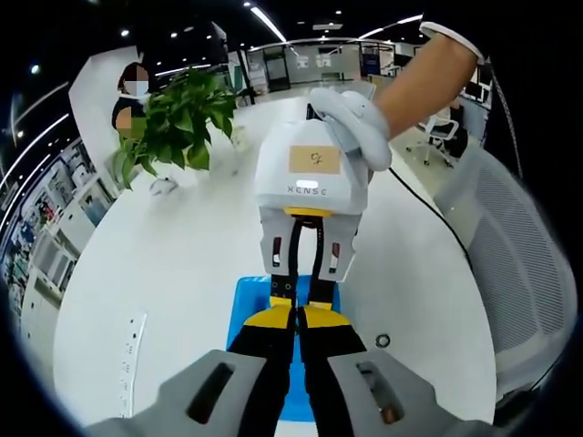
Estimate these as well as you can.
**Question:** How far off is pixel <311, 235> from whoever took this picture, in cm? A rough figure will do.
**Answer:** Estimated at 33 cm.

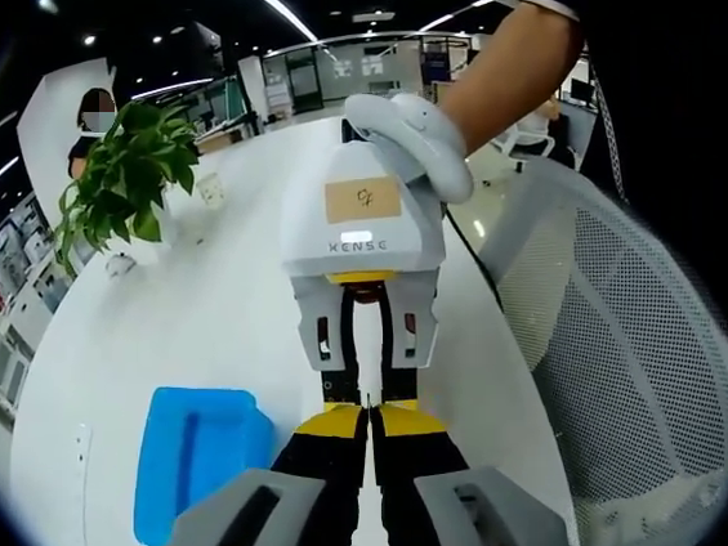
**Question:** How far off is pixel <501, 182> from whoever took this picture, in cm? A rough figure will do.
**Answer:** Estimated at 210 cm.

